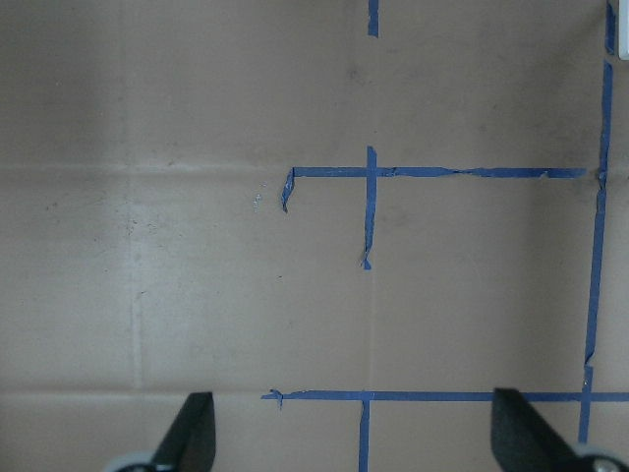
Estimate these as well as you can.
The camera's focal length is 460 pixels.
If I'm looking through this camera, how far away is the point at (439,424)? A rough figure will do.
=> 20 inches
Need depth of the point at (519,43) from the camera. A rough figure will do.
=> 18 inches
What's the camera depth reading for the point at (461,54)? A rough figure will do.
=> 18 inches
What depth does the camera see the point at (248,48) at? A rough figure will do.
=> 18 inches
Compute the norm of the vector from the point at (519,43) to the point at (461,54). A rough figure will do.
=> 2 inches
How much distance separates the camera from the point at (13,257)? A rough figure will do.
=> 19 inches
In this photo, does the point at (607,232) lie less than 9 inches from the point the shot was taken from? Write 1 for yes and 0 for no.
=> 0
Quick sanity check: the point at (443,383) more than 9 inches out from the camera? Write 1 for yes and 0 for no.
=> 1
